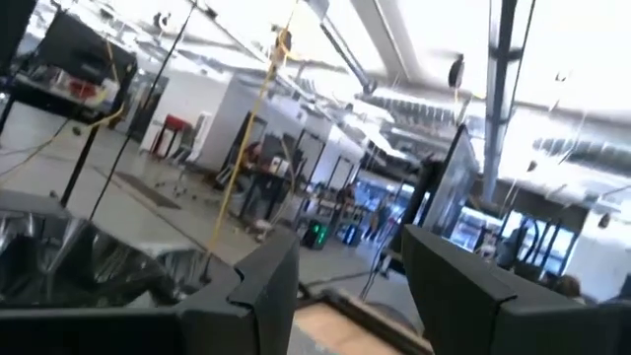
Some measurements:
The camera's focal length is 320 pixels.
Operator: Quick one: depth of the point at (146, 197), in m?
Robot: 4.161 m
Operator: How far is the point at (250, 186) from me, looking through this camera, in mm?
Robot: 4905 mm
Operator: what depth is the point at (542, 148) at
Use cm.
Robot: 413.2 cm
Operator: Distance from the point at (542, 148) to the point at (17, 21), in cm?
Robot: 537.3 cm
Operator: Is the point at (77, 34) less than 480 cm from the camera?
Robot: yep
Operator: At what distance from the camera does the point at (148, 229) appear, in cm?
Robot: 317.4 cm
